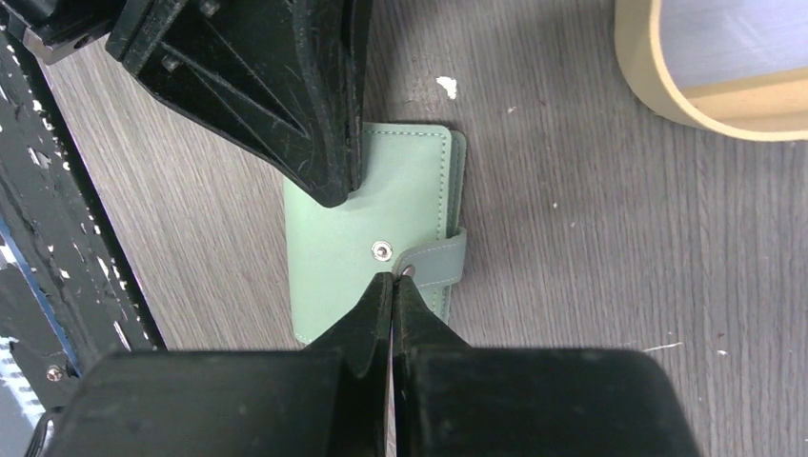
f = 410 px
1. Check the distance from my fingertips to the oval tan tray at (750, 109).
A) 14.1 centimeters
B) 8.3 centimeters
A) 14.1 centimeters
2. Can you tell me the distance from the gripper's fingers to the card holder at (391, 230)?
A) 2.9 centimeters
B) 6.3 centimeters
A) 2.9 centimeters
